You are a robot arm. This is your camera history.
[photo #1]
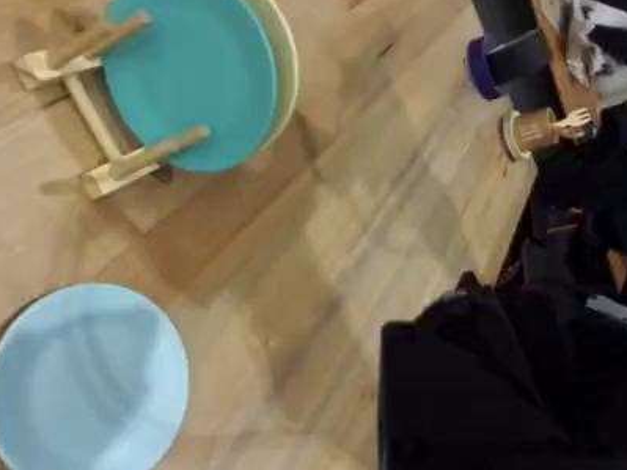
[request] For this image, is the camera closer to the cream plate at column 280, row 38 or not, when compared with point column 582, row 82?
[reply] Yep
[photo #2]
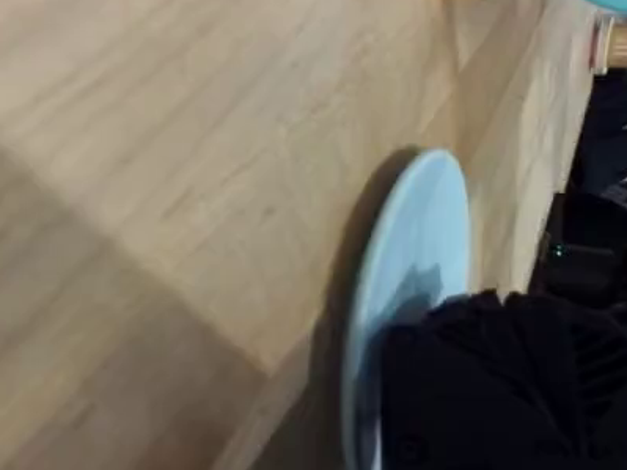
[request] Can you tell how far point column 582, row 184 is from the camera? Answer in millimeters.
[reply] 1594
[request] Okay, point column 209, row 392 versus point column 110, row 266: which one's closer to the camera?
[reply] point column 110, row 266
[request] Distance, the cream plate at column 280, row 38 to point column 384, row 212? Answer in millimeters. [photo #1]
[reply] 293
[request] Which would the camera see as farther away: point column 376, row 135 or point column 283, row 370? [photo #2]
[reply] point column 376, row 135
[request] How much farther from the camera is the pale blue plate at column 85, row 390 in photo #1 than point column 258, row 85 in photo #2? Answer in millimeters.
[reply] 219
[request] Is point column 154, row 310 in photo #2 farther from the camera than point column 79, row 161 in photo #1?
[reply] Nope
